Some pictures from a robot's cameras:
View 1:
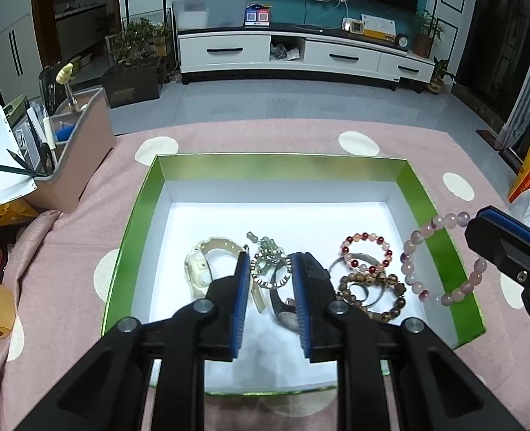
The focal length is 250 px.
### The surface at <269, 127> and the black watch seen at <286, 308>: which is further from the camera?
The surface at <269, 127>

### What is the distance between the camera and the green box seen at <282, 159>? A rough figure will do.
242 mm

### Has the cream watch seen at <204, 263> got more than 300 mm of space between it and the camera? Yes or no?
No

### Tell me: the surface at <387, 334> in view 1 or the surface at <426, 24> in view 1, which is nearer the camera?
The surface at <387, 334> in view 1

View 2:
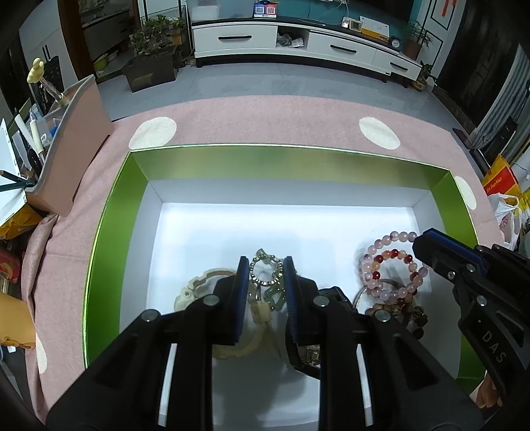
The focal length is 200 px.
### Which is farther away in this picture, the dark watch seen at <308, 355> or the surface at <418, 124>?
The surface at <418, 124>

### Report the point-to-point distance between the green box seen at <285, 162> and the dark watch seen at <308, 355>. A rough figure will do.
132 mm

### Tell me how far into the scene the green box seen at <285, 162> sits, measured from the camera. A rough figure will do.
134 mm

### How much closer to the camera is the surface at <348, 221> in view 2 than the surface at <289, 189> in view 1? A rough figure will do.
94 mm

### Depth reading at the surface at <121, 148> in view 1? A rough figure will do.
354 mm

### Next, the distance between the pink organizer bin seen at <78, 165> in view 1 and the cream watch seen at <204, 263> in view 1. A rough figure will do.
243 mm

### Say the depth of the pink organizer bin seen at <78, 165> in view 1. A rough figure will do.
269 mm

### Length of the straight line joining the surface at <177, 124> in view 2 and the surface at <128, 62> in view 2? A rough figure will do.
1504 mm

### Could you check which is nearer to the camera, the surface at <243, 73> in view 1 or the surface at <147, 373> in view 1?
The surface at <147, 373> in view 1

